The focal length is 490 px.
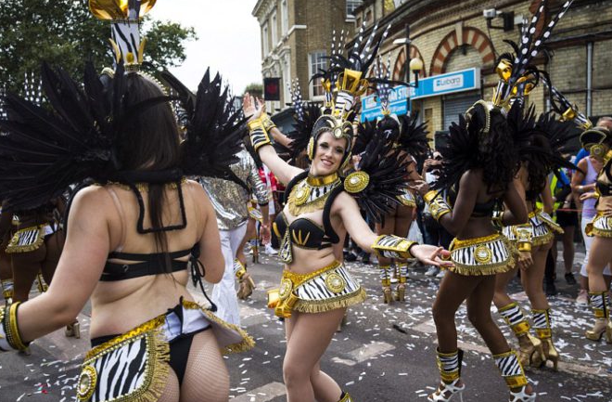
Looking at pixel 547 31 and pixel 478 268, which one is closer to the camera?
pixel 478 268

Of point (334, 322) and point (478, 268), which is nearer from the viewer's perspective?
point (334, 322)

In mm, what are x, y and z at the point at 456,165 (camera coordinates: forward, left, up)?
(4050, -1226, 287)

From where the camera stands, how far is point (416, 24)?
1978 cm

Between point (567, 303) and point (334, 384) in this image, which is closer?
point (334, 384)

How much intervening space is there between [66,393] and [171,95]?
12.0 ft

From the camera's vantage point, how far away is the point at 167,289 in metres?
2.01

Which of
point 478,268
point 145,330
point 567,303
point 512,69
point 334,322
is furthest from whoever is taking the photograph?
point 567,303

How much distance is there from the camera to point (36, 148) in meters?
1.80

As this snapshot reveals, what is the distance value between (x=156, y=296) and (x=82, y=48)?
23.8 meters

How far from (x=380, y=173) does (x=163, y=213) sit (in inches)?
67.0

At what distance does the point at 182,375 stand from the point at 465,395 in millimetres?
3283

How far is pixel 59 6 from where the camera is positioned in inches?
887

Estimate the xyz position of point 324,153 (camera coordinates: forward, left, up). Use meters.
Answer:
(3.46, -0.13, 0.33)

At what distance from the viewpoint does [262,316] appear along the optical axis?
6.70 m

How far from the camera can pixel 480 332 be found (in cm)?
404

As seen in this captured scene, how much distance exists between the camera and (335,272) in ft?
10.7

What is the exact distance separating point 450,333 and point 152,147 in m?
2.98

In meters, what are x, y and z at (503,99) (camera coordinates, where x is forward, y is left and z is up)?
(4.65, -1.84, 0.94)

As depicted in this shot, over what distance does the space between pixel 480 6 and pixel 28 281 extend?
54.3ft

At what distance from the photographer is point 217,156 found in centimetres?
235

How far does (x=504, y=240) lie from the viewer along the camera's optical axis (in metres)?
4.13

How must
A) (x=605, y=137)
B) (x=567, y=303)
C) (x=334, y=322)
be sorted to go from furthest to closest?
(x=567, y=303) > (x=605, y=137) > (x=334, y=322)
